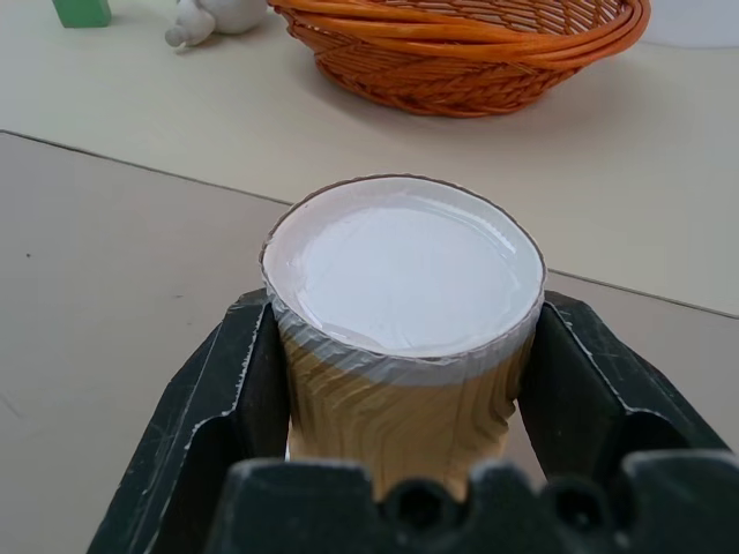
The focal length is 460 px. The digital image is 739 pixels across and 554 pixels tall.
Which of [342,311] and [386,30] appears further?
[386,30]

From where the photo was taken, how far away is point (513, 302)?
0.08 meters

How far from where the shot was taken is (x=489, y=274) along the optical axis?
8.4 centimetres

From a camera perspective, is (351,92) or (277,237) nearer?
(277,237)

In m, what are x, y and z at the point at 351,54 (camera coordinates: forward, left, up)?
(0.270, 0.007, 0.132)

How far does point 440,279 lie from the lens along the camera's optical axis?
3.25 inches

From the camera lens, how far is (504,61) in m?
0.24

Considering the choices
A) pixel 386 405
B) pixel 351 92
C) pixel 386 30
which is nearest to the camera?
pixel 386 405

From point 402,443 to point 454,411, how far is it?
0.01m

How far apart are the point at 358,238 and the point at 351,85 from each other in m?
0.25

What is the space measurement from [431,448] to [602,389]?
0.03 m

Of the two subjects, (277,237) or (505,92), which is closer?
(277,237)

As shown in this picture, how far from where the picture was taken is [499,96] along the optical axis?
0.28m

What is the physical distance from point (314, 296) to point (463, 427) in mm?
33

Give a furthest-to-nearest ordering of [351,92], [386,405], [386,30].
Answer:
[351,92]
[386,30]
[386,405]

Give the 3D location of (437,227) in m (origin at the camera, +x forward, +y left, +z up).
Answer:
(0.094, -0.015, 0.010)

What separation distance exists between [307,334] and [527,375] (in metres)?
0.04

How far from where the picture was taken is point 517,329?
73 millimetres

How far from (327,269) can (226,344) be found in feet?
0.08

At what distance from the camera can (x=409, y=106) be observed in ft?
0.98

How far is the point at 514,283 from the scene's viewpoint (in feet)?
0.27

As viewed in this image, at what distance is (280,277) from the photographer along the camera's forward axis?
0.08 m

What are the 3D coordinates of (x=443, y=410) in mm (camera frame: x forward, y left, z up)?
(72, -13, -21)
